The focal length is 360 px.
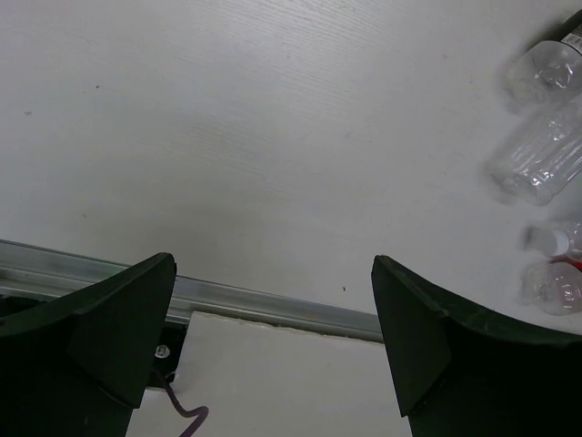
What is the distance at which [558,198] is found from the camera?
1.425ft

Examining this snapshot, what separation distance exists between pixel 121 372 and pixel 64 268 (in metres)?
0.34

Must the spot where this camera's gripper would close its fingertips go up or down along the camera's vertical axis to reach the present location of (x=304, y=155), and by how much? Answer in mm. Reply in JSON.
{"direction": "up", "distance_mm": 85}

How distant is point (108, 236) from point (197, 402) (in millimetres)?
255

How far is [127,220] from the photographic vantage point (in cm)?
36.9

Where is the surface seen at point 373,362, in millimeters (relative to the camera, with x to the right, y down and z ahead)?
(123, 194, 490)

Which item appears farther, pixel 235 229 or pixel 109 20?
pixel 235 229

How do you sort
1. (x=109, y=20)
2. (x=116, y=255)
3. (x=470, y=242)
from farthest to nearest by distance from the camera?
(x=470, y=242), (x=116, y=255), (x=109, y=20)

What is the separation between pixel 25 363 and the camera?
0.220 ft

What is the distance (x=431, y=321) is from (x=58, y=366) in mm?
86

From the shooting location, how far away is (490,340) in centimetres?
6.3

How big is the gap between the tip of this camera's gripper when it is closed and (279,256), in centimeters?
26.1

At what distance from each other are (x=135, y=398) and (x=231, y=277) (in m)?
0.30

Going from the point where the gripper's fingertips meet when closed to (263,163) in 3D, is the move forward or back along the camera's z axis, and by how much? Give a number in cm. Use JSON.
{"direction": "forward", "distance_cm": 21.6}

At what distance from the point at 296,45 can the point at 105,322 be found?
1.003ft

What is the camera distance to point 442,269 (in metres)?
0.45

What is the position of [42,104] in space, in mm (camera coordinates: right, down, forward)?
(-217, -106, 317)

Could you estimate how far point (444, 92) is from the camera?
36.4 centimetres

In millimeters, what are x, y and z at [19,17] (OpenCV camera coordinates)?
(-218, -168, 291)

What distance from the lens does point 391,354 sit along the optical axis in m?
0.12

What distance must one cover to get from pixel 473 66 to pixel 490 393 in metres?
0.38

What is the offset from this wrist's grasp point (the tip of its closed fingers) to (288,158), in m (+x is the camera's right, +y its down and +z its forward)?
(0.010, -0.081, 0.218)

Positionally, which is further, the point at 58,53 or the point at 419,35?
the point at 419,35

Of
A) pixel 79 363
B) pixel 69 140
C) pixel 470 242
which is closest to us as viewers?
pixel 79 363

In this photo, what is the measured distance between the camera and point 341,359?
47.8cm

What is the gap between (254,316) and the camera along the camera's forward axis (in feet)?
1.44

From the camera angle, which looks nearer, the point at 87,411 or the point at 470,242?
the point at 87,411
